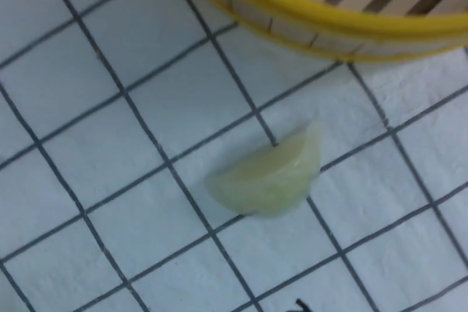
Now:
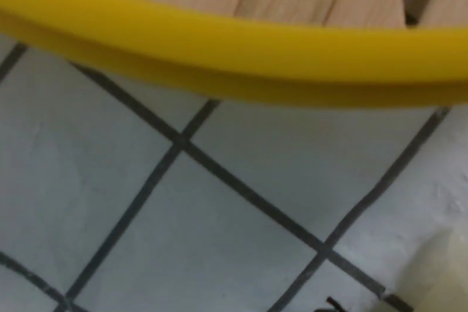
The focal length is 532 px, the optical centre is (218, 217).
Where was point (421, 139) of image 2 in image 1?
[315, 72]
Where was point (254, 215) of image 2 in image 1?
[228, 80]
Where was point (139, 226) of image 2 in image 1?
[172, 64]
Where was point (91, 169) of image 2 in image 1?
[160, 28]
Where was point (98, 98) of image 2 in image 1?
out of view
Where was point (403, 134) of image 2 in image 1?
[308, 67]
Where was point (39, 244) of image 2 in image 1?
[119, 55]
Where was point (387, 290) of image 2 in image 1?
[276, 139]
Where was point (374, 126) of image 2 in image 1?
[297, 58]
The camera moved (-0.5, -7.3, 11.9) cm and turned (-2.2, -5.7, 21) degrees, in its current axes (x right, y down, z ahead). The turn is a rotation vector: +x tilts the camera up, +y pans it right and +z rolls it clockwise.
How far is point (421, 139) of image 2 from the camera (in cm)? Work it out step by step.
In image 1: (315, 72)
Lens distortion: small
Without the rotation = (315, 72) rotated by (2.2, 5.7, -21) degrees = (307, 12)
Shift in y = 12 - 139 = -127 px
Pixels from centre = 12 - 217 = -205 px
Depth = (focal length * move down - pixels from centre * move ahead) / shift = (532 * (-7.3) - (-205) * 11.9) / (-127) = (-3883.6 - (-2439.5)) / (-127) = -1444.1 / (-127) = 11.4 cm
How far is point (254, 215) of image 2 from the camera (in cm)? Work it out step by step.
In image 1: (228, 80)
Lens distortion: small
Without the rotation = (228, 80) rotated by (2.2, 5.7, -21) degrees = (226, 54)
Shift in y = 54 - 215 = -161 px
Pixels from centre = 54 - 217 = -163 px
Depth = (focal length * move down - pixels from centre * move ahead) / shift = (532 * (-7.3) - (-163) * 11.9) / (-161) = (-3883.6 - (-1939.7)) / (-161) = -1943.9 / (-161) = 12.1 cm
